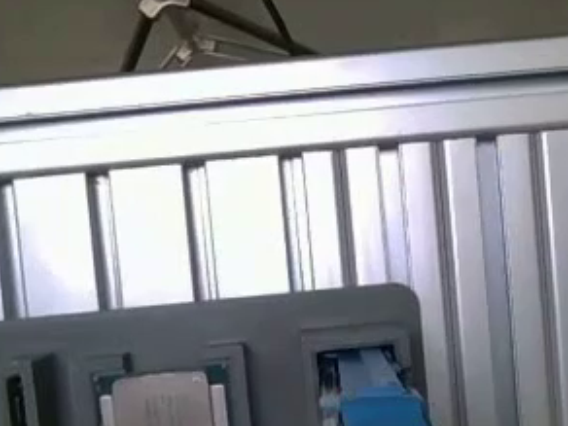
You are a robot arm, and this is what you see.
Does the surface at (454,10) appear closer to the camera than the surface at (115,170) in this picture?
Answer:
No.
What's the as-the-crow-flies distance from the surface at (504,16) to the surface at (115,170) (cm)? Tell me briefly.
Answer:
Approximately 93 cm.
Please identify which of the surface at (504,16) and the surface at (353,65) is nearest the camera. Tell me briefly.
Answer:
the surface at (353,65)
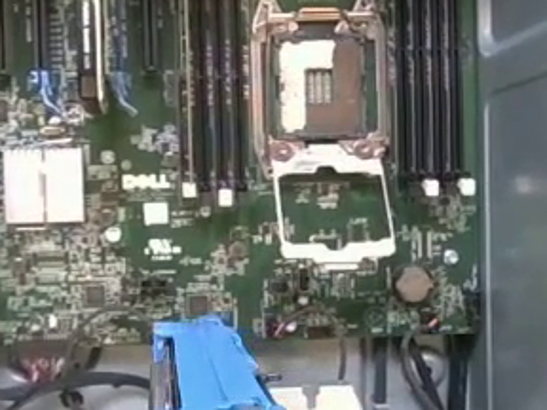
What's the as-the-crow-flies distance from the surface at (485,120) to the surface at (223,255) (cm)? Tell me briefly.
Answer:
Approximately 17 cm.
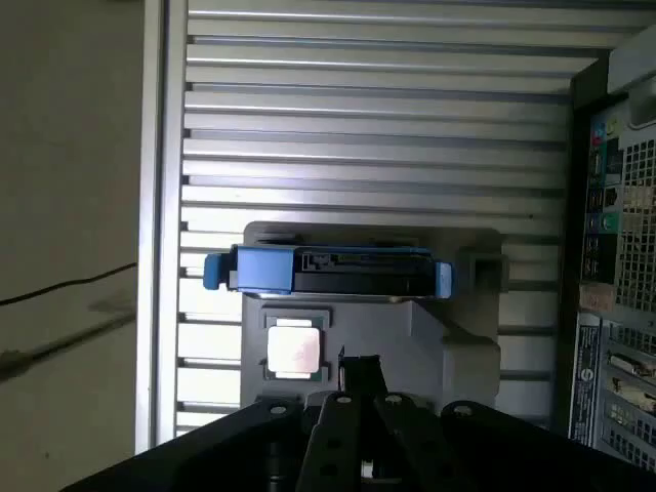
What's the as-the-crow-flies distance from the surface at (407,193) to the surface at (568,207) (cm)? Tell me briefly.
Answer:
Approximately 15 cm.
